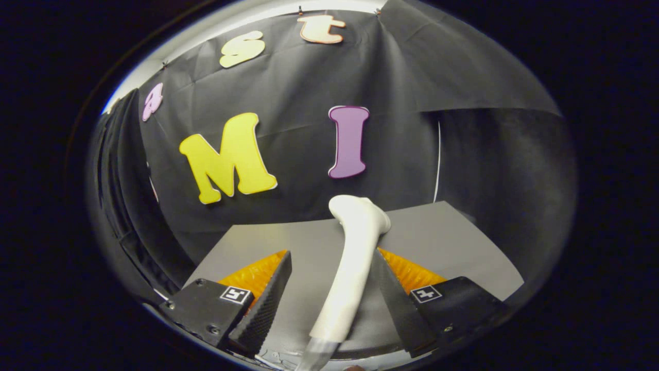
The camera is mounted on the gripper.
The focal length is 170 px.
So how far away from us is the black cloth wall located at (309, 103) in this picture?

~46.8 cm

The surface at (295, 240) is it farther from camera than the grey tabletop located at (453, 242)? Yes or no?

yes

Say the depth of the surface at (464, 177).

~41.7 cm

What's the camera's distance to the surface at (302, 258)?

~22.9 cm

